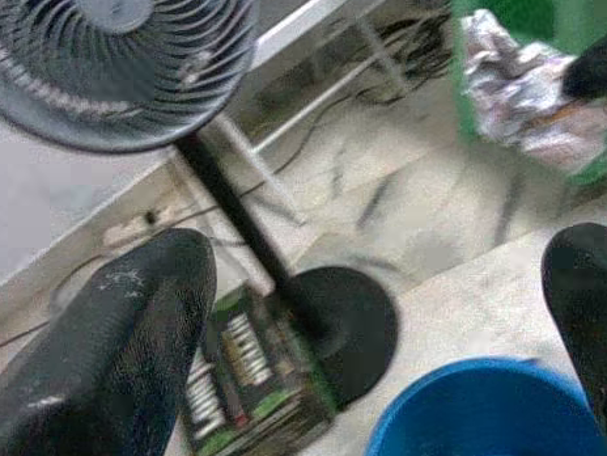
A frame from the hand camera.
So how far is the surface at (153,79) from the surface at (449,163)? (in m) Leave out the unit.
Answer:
0.799
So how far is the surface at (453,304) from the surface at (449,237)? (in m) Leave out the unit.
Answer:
0.151
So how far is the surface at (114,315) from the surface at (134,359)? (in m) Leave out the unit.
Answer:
0.006
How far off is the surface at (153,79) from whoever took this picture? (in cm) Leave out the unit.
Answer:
47.3
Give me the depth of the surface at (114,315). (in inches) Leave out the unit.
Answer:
2.7
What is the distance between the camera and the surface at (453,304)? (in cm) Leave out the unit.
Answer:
91.7
